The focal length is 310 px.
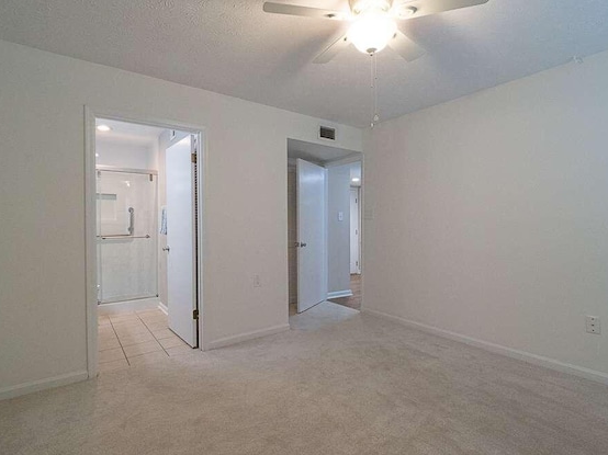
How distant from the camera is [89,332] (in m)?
2.33

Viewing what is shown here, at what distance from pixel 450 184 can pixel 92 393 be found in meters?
3.34

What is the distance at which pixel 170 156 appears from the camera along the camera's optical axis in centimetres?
344

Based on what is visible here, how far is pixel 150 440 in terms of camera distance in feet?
5.39

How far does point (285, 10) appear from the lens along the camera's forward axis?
142cm

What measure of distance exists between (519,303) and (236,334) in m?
2.52

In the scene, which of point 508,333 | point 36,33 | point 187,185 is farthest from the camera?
point 187,185

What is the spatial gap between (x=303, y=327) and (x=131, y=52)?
2863 millimetres

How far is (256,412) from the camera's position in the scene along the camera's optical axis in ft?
6.07

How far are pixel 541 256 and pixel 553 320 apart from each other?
0.50 metres

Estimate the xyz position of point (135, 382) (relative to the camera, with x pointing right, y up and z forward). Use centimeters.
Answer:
(-119, -110, 227)

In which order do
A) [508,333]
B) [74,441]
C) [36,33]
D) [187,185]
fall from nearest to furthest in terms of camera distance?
[74,441] → [36,33] → [508,333] → [187,185]

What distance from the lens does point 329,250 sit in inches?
190

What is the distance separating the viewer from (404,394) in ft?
6.55

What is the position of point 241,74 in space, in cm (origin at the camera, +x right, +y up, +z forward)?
(-48, 121, 247)

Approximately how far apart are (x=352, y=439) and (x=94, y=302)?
2.01 meters

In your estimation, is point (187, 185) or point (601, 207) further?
point (187, 185)

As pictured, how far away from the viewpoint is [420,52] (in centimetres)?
171

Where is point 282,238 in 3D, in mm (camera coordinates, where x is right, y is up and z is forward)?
(-219, -118, 3316)

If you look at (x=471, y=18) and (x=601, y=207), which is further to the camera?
(x=601, y=207)

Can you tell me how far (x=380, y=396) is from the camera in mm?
1982

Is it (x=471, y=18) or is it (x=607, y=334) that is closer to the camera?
(x=471, y=18)

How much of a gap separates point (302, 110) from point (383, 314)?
2.52 metres
